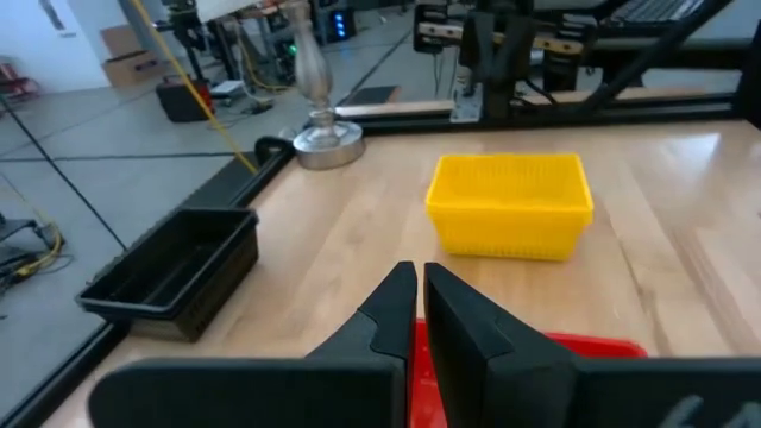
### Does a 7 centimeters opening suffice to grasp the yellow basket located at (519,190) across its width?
No.

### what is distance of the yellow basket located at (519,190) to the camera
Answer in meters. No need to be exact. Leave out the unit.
0.47

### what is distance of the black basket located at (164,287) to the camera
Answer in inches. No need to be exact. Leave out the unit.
17

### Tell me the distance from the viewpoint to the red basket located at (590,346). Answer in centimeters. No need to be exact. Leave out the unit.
23

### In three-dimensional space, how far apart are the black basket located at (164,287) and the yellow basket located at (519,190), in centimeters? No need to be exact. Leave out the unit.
43

